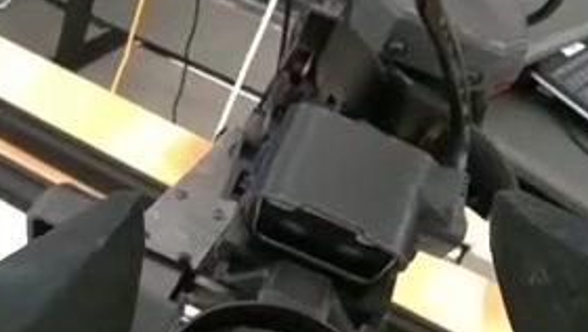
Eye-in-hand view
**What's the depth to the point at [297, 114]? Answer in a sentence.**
The depth of the point at [297, 114] is 7.8 inches.

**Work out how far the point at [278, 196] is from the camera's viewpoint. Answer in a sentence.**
As far as I can tell, the point at [278, 196] is 7.4 inches from the camera.

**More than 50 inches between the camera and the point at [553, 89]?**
No

